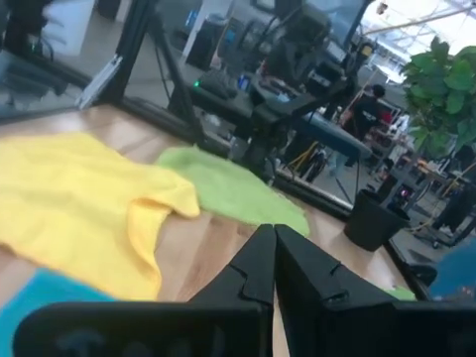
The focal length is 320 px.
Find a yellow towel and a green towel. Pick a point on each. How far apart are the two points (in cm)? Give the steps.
Yellow towel: pixel (48, 193), depth ≈ 35.4 cm
Green towel: pixel (235, 194), depth ≈ 60.5 cm
Difference in the image plane ≈ 20.3 cm
Depth difference = 60.5 - 35.4 = 25.1 cm
Distance = √(difference in the image plane² + depth difference²) = √(20.3² + 25.1²) = 32.3 cm
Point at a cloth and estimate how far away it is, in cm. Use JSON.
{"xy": [50, 289], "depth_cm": 25.5}
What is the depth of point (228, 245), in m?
0.443
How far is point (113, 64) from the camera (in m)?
0.708
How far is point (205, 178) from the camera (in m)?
0.603
